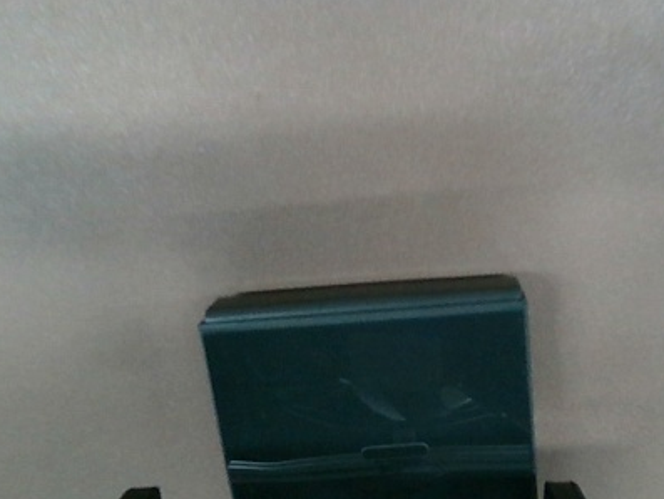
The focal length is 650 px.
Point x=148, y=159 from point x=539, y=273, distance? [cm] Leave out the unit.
9.3
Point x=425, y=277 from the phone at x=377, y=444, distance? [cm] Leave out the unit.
3.9
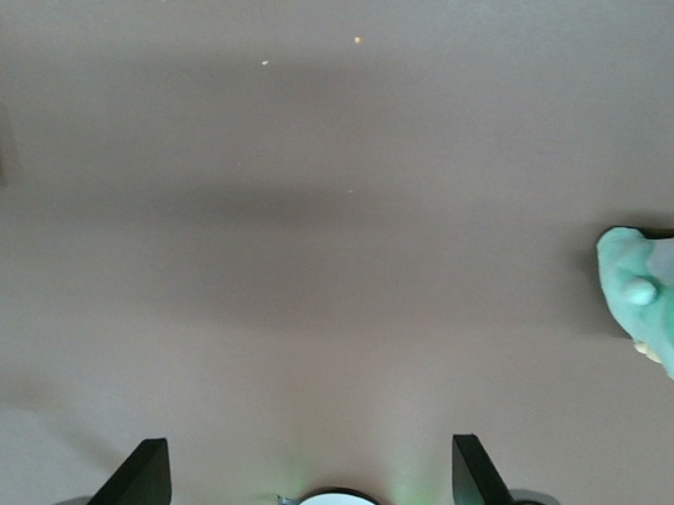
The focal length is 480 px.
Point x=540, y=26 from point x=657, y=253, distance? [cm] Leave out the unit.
21.0
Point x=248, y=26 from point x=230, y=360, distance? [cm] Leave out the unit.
36.5
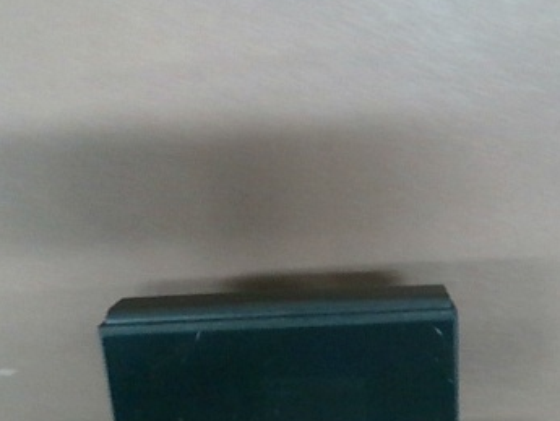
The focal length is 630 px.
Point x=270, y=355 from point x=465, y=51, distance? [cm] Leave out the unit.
8.2
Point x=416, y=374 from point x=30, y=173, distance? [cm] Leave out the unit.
10.4
